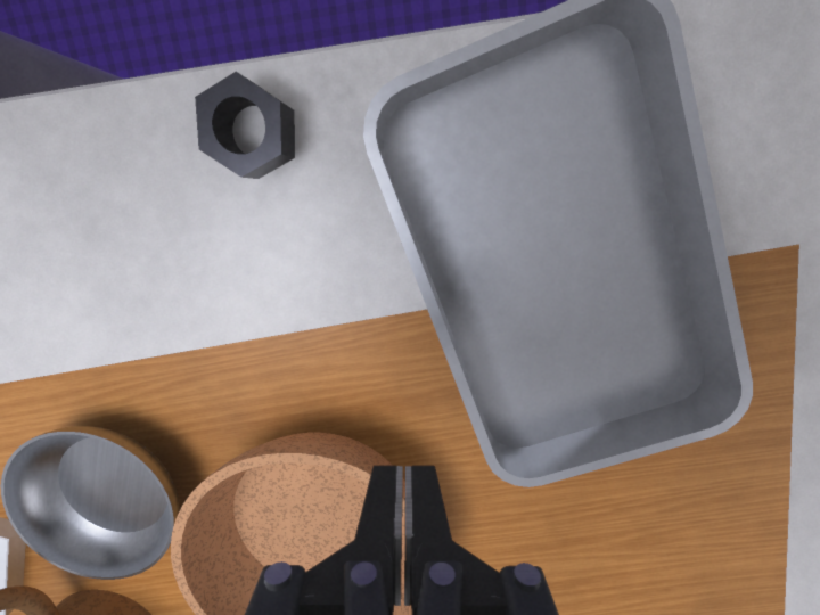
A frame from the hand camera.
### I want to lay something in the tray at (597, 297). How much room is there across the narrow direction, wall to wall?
roughly 100 millimetres

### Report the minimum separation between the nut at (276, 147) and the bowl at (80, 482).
roughly 134 millimetres

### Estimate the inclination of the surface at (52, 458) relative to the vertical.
roughly 54°

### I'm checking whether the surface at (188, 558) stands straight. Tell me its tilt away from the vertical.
roughly 9°

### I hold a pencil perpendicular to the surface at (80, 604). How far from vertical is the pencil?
roughly 86°

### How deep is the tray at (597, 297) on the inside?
roughly 22 millimetres

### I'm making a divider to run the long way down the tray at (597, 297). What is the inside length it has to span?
roughly 162 millimetres

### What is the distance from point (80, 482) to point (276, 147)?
roughly 202 millimetres

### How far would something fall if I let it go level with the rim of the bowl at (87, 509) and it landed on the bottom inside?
roughly 17 millimetres

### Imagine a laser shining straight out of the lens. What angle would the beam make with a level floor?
roughly 75°

